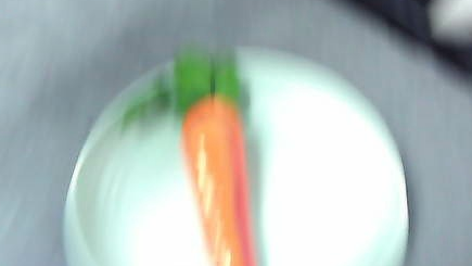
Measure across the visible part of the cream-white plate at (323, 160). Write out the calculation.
Actual span ≈ 20.7 cm
Edge pixels: (69, 263), (402, 174)
Apparent span = √((402 - 69)² + (263 - 174)²) = 345 px
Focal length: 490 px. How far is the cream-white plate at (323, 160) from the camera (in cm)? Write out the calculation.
Distance = focal length × actual span / apparent span = 490 × 20.7 / 345 = 29.4 cm
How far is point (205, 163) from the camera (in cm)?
28.3
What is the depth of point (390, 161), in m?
0.285
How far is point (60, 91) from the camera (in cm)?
36.0
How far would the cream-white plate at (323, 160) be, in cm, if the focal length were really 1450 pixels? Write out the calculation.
Distance = focal length × actual span / apparent span = 1450 × 20.7 / 345 = 87.0 cm
